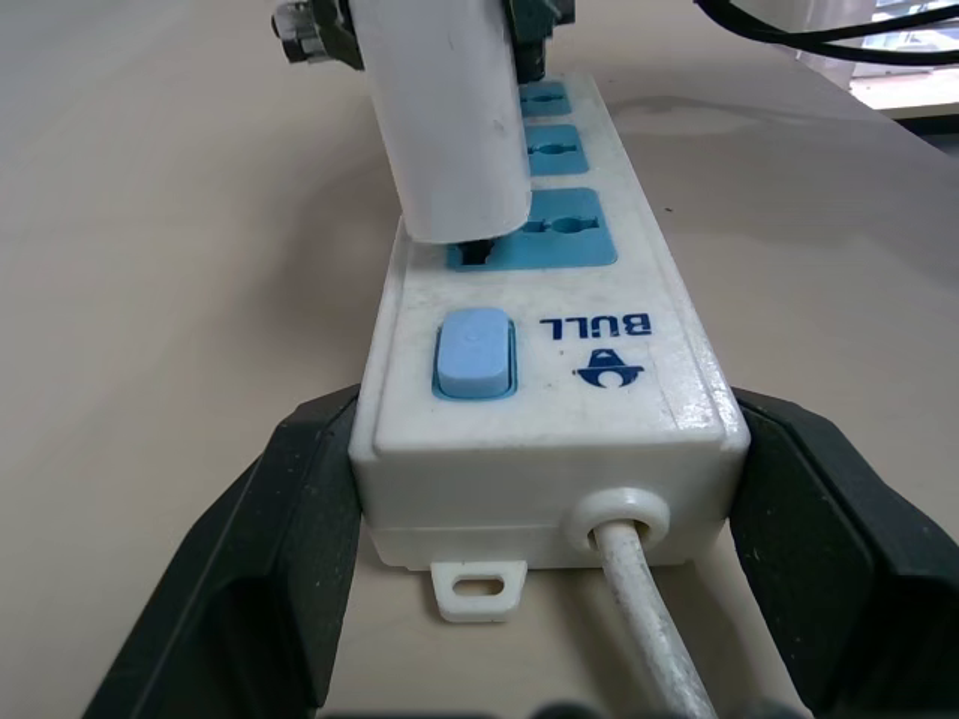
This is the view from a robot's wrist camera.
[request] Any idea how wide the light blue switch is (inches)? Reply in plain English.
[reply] I'd say 0.4 inches.
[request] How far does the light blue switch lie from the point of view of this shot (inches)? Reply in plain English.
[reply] It's 3.5 inches away.
